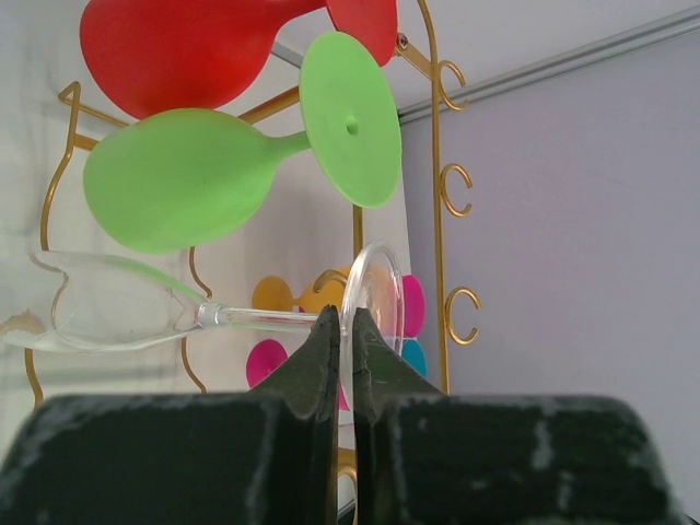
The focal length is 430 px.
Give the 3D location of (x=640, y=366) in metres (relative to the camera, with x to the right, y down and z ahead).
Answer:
(0.498, 0.180, 0.731)

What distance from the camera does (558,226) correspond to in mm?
805

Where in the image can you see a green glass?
[181, 175]

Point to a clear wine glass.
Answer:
(109, 315)

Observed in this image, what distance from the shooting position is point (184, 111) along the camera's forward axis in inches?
9.03

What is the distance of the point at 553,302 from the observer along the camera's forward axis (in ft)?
2.655

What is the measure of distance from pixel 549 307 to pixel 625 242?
17.5 cm

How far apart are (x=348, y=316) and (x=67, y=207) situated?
1.240ft

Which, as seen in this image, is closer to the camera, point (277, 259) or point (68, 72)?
point (68, 72)

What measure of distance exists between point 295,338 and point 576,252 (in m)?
0.542

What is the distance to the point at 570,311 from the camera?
793 millimetres

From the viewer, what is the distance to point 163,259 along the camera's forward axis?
0.466 meters

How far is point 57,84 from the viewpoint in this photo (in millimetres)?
396

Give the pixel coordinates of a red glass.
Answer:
(175, 49)

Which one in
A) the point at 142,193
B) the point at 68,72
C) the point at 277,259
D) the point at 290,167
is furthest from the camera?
the point at 290,167

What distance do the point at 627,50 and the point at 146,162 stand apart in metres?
0.842

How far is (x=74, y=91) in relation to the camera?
0.396m

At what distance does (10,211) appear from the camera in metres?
0.357

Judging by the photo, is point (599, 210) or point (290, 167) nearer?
point (290, 167)

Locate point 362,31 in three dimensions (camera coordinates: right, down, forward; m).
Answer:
(0.004, -0.110, 0.200)
